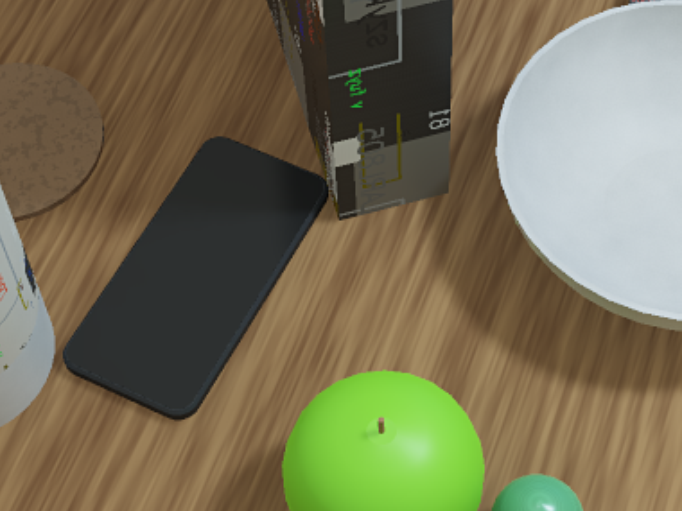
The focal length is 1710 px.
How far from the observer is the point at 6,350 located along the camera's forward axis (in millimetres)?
737

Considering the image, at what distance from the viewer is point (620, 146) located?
0.835 metres

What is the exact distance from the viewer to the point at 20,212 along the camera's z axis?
2.726 ft

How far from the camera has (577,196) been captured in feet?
2.692

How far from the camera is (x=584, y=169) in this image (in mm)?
828

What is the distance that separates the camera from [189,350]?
78.3cm

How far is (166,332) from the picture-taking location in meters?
0.788

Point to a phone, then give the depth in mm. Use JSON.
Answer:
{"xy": [196, 278], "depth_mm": 802}

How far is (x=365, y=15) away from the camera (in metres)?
0.699

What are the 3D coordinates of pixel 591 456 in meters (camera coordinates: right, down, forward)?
(0.111, 0.089, 0.755)
